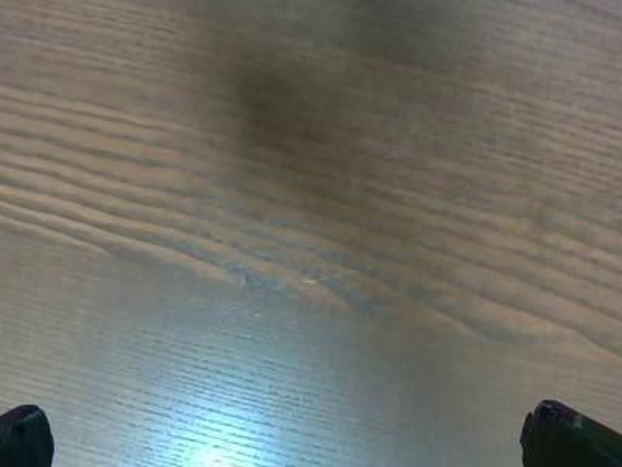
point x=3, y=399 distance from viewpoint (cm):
26.8
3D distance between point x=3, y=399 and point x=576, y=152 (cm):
35.1
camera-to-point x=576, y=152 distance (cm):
29.4
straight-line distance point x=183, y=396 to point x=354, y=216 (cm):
13.8
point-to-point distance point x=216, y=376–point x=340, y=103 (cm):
16.8
